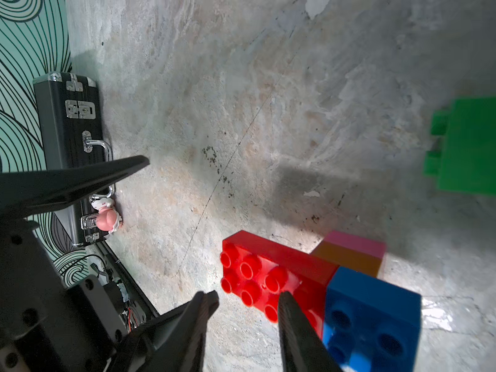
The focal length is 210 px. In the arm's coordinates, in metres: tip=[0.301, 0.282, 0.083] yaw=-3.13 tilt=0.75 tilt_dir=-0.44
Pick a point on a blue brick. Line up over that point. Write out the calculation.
Blue brick: pixel (372, 324)
Going straight down, the gripper lands at: (265, 281)
Offset right in the picture ≈ 0.048 m
Offset up in the picture ≈ 0.004 m
Picture right, in the arm's axes = (cos(yaw), sin(yaw)) = (cos(-3.13), sin(-3.13)) = (-1.000, -0.012)
Picture up, in the arm's axes = (-sin(yaw), cos(yaw)) = (0.012, -1.000)
Move = offset right × picture right + offset up × picture up = 0.048 × (-1.000, -0.012) + 0.004 × (0.012, -1.000) = (-0.048, -0.005) m
Goal = tip + move = (0.301, 0.282) + (-0.048, -0.005) = (0.253, 0.277) m
Distance to move = √((-0.048)² + (-0.005)²) = 0.048 m
Lined up before the move (within 0.02 m)? 0.048 ≥ 0.02, so no
